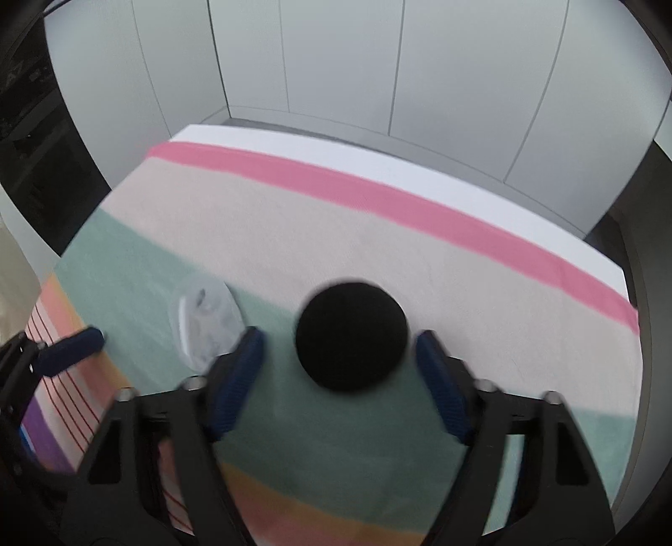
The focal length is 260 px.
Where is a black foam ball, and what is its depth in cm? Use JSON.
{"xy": [351, 338], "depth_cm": 10.9}
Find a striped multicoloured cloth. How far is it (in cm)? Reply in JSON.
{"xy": [318, 467], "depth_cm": 8.4}
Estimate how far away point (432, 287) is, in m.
0.130
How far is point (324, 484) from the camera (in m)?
0.080
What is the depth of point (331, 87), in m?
0.819
